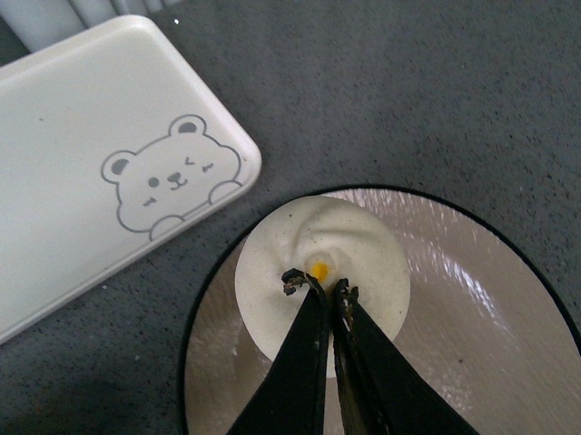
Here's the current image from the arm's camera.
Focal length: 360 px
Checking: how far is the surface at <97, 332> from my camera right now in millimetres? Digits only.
253

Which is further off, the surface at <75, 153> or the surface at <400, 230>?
surface at <75, 153>

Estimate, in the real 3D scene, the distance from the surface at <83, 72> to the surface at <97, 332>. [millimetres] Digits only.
294

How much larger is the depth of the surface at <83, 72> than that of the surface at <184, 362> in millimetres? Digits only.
198

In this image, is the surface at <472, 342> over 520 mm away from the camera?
No.

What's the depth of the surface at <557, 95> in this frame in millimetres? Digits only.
330

